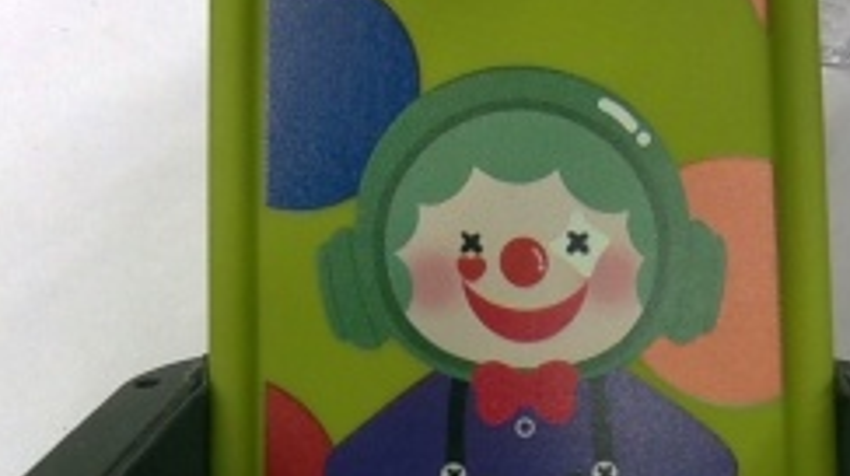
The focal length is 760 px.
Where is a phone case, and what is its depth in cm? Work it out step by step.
Location: (519, 351)
Edge pixels: (215, 346), (827, 346)
Size in pixels = 827 − 215 = 612 px
True size ≈ 6.9 cm
Depth = focal length × true size ÷ size in pixels = 760 × 6.9 ÷ 612 = 8.6 cm
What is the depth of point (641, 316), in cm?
8.5
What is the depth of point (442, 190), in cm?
8.6
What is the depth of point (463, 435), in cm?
8.4
